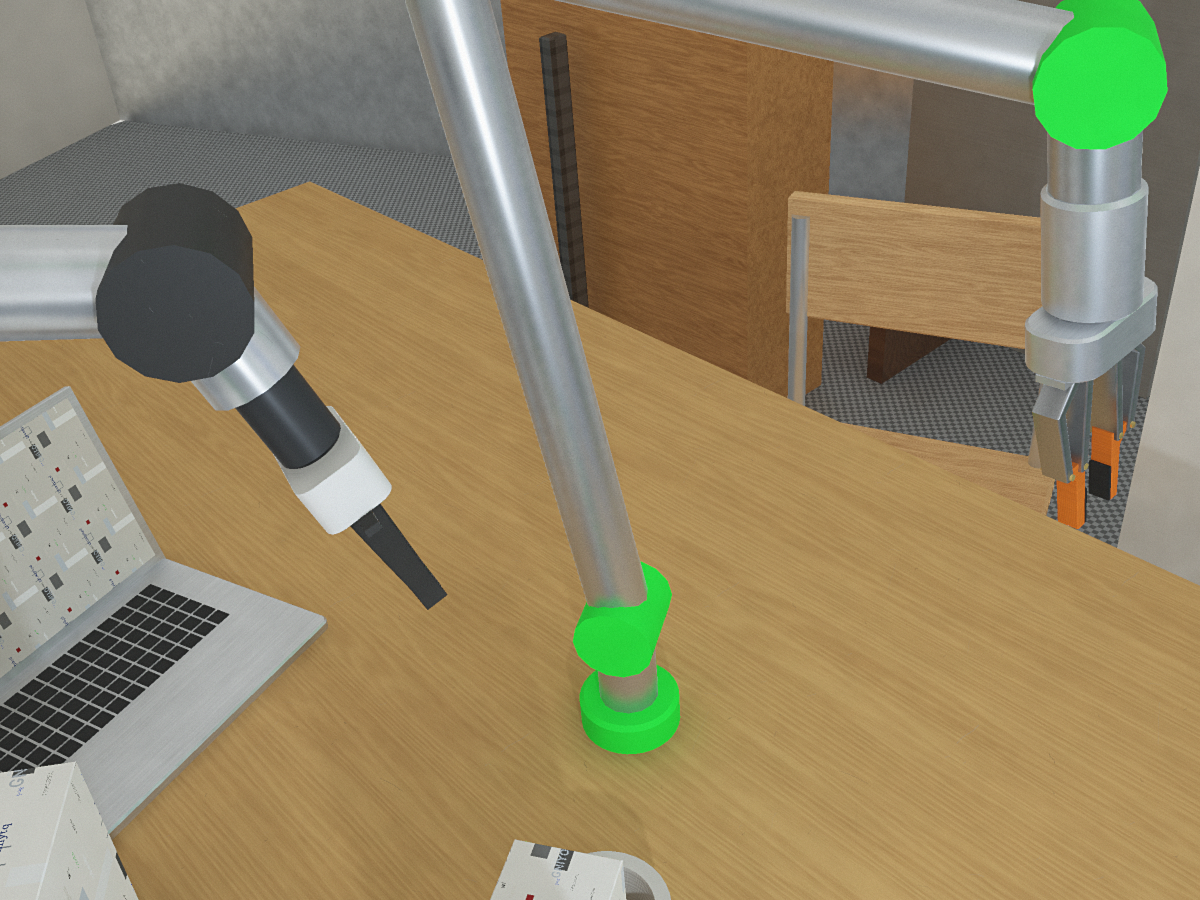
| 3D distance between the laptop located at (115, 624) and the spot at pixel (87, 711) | 119 mm |
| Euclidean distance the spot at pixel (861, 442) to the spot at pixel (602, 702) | 521 mm |
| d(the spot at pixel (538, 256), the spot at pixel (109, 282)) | 300 mm |
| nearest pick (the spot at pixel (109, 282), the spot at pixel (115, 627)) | the spot at pixel (109, 282) |
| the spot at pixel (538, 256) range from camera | 845 mm |
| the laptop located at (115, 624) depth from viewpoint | 1243 mm |
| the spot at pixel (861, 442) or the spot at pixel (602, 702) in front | the spot at pixel (602, 702) |
